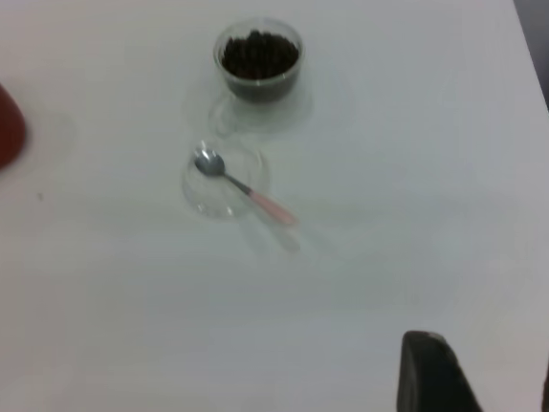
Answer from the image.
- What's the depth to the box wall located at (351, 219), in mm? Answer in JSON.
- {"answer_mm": null}
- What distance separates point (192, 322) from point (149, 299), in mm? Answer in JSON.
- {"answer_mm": 45}
